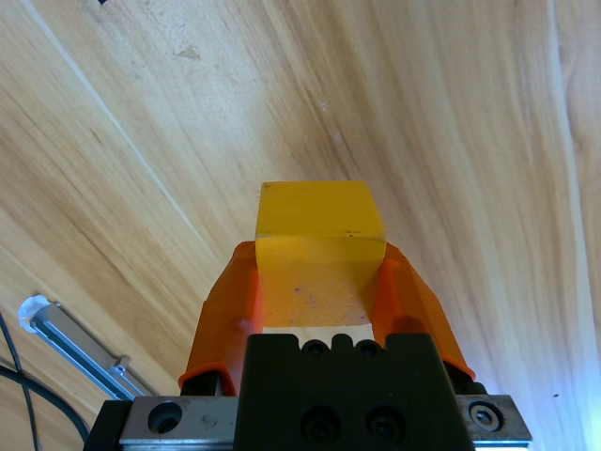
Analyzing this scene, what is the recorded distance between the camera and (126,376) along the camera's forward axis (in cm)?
27.5

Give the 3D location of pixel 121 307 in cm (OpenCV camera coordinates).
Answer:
(-12.3, 5.1, 25.1)

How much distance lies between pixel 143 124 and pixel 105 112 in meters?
0.02

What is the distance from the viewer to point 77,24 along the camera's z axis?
0.17 meters

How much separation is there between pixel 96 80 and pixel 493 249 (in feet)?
0.82

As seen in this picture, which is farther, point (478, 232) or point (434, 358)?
point (478, 232)

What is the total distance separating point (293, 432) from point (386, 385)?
20mm

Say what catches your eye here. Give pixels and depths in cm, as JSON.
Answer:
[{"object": "yellow cube", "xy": [319, 244], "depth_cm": 11.7}]

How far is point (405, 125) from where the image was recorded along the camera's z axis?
198 millimetres

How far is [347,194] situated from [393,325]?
52 mm

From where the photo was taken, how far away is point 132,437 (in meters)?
0.07

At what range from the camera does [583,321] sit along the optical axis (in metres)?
0.28

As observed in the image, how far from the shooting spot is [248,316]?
10.4 centimetres

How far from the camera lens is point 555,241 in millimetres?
239

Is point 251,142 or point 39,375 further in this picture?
point 39,375

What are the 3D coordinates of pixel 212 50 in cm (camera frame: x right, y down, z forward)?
(-4.2, -8.8, 17.6)

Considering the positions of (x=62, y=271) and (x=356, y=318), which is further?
(x=62, y=271)

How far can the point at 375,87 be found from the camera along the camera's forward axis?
0.19 metres
